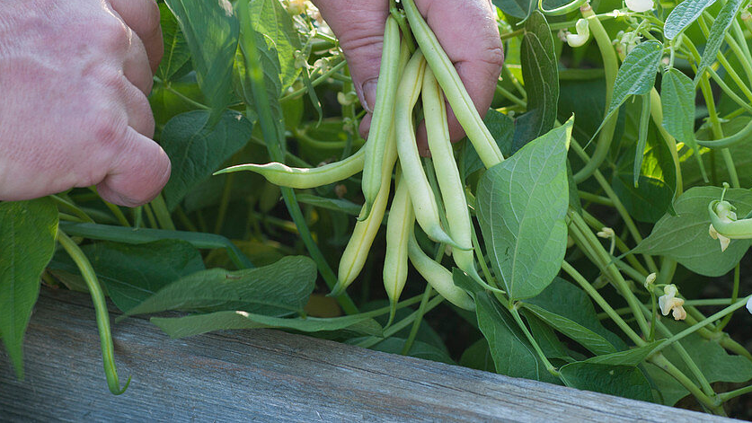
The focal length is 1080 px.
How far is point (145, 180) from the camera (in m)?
0.48
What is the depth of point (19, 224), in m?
0.49
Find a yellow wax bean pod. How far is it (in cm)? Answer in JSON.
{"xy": [448, 174], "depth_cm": 44.6}
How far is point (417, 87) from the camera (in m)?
0.47
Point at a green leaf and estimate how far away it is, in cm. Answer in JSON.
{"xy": [263, 321], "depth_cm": 45.1}
